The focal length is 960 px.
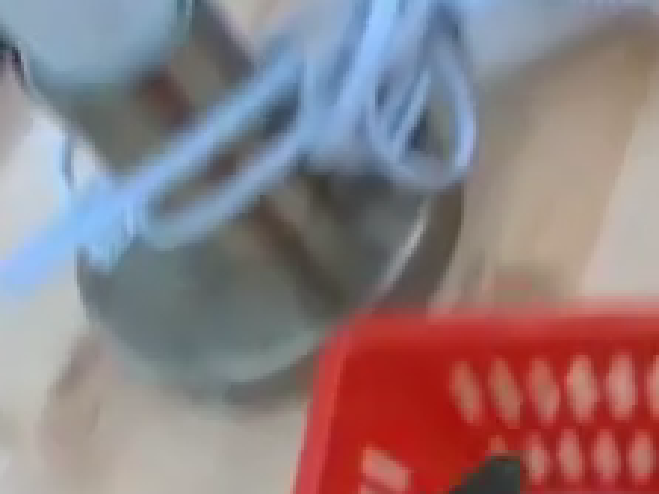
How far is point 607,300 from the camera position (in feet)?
0.691

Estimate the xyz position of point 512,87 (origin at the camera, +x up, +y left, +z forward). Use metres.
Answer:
(0.043, -0.050, 0.257)

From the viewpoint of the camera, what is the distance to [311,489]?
0.496 ft

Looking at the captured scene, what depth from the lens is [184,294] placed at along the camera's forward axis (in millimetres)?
242

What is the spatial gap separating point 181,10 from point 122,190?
3.7 cm

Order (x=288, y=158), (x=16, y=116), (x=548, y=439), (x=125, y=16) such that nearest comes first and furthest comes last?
(x=548, y=439) < (x=125, y=16) < (x=288, y=158) < (x=16, y=116)

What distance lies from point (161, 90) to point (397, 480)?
0.289 ft

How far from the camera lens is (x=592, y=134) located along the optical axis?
0.238 metres

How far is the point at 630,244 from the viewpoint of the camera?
0.708ft

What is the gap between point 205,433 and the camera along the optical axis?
9.39 inches

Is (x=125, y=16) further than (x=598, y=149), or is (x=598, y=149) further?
(x=598, y=149)

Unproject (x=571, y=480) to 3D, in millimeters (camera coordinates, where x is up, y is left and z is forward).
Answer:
(-46, -47, 181)

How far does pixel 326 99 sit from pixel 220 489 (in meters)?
0.092

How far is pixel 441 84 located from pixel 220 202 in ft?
0.201

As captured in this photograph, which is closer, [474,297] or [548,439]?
[548,439]

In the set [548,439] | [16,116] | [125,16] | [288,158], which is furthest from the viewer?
[16,116]

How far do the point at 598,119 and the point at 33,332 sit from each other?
162mm

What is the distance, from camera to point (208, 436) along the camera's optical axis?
238mm

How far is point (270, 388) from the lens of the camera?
0.743 feet

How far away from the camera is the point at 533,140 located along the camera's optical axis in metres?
0.245

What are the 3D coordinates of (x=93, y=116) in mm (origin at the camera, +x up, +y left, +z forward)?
(24, 44, 202)

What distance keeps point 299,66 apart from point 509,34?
55 millimetres

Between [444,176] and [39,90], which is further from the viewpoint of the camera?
[444,176]
